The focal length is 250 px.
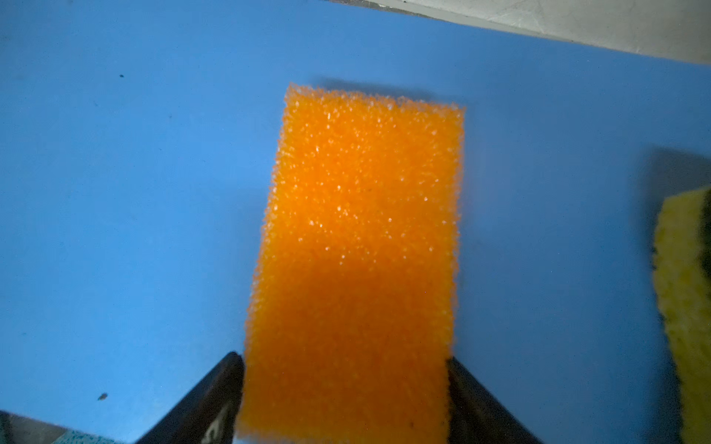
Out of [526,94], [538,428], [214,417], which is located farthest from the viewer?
[526,94]

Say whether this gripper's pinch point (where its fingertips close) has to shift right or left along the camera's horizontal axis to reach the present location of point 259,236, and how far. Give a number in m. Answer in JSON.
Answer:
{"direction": "left", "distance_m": 0.035}

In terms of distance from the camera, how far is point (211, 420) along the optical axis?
0.235 ft

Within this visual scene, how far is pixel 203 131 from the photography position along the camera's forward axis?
0.365 feet

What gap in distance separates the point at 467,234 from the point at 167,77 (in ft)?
0.492

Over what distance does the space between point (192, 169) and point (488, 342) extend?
14.0 centimetres

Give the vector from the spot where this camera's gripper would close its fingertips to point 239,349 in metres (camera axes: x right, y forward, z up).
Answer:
(-0.041, 0.003, 0.004)

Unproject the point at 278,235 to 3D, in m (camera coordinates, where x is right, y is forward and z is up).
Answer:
(-0.022, 0.086, -0.004)

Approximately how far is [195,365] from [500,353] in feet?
0.392

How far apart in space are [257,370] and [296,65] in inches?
4.69

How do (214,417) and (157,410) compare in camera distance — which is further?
(157,410)

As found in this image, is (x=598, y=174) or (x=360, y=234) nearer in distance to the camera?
(x=360, y=234)

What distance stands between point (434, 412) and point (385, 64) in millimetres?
131

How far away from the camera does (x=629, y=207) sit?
0.348ft

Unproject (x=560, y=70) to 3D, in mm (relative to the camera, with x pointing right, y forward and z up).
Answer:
(103, 118, 67)

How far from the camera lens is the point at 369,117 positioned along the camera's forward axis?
0.093 meters

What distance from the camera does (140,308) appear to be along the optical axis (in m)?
0.100

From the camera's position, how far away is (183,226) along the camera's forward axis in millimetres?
105

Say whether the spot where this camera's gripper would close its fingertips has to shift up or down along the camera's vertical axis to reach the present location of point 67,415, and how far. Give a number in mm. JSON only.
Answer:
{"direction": "down", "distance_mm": 18}

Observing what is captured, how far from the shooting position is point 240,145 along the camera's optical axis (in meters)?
0.110

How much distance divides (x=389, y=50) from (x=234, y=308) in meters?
0.129

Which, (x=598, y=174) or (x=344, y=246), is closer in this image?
(x=344, y=246)

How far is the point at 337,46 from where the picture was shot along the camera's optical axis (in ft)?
0.389

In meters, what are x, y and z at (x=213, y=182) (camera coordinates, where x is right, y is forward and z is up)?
(-0.056, 0.108, 0.016)

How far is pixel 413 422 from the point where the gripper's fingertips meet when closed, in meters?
0.029

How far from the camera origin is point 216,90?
115 millimetres

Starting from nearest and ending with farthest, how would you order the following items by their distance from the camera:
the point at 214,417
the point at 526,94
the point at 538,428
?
the point at 214,417 → the point at 538,428 → the point at 526,94
